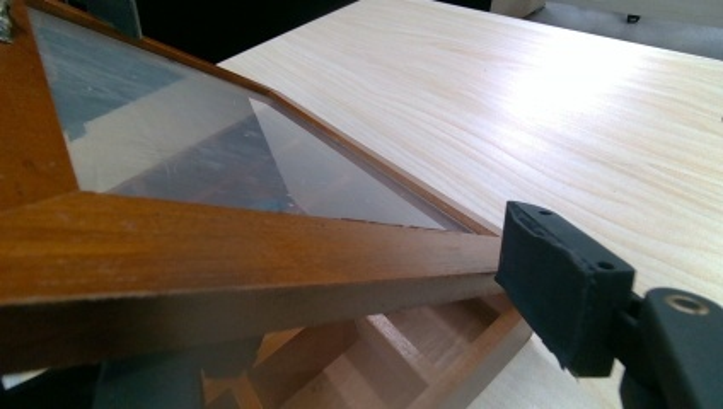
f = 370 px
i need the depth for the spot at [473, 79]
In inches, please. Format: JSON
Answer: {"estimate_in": 15.7}
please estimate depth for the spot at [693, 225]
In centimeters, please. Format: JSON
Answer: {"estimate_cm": 23.4}
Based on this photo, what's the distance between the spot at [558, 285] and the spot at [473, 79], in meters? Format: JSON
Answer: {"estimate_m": 0.368}
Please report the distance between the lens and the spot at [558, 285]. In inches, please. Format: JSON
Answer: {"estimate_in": 2.9}
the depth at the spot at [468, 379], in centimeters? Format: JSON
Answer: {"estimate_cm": 15.4}
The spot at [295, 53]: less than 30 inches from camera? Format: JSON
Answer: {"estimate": true}
